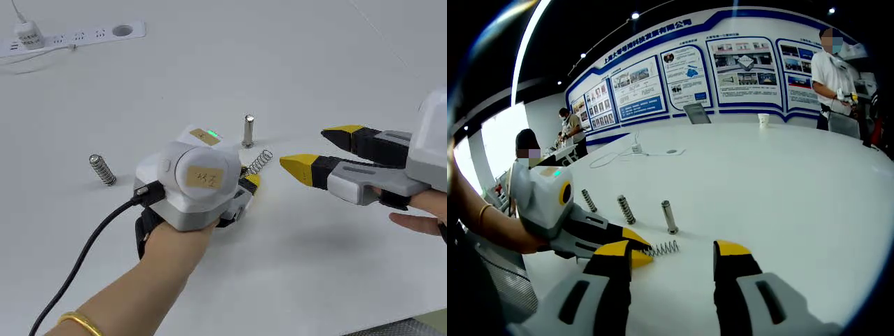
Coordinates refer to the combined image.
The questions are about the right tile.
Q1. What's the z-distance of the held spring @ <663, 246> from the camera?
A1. 194 mm

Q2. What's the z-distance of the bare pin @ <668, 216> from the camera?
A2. 199 mm

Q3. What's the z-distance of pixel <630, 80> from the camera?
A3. 2288 mm

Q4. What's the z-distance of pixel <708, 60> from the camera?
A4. 1602 mm

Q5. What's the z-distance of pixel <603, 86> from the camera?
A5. 2602 mm

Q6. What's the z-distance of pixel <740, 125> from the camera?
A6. 847 mm

